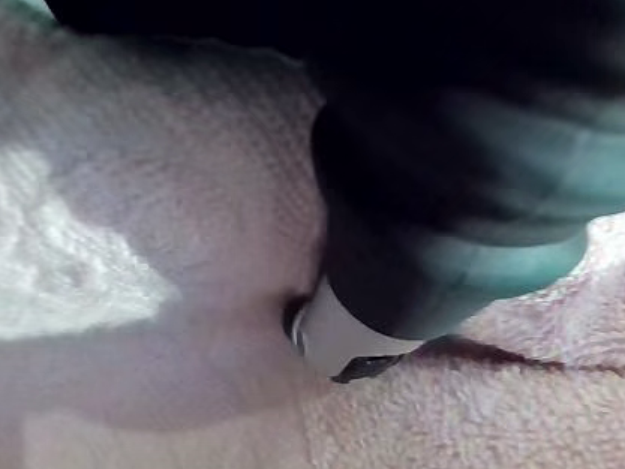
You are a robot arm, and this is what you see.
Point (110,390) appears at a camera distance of 0.110 m.
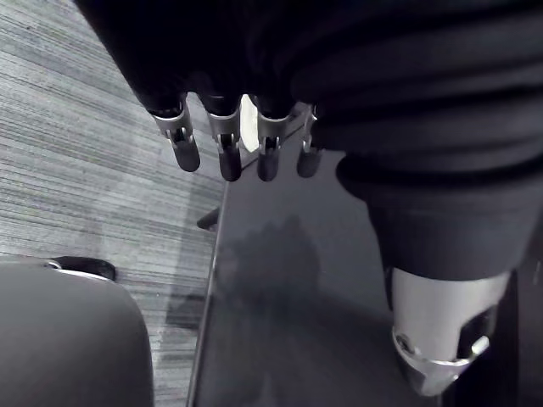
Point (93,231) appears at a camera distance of 0.557 m.
